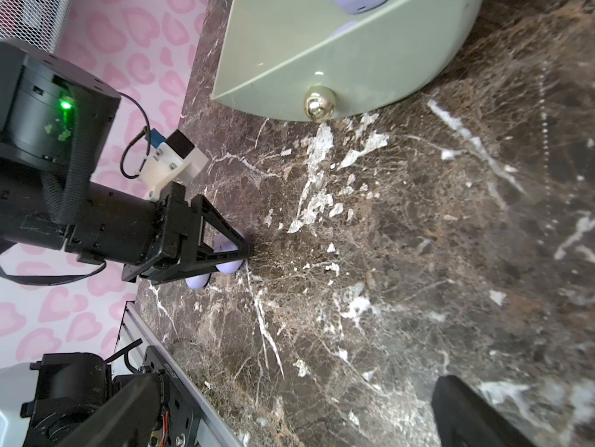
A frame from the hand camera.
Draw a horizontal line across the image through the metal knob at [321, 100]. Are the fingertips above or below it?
Below.

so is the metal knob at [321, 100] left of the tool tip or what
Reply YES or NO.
NO.

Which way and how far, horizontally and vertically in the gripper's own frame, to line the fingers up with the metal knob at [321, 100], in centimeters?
Right: 1.9 centimeters, up: 7.3 centimeters.

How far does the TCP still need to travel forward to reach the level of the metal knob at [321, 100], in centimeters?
~14.9 centimeters.

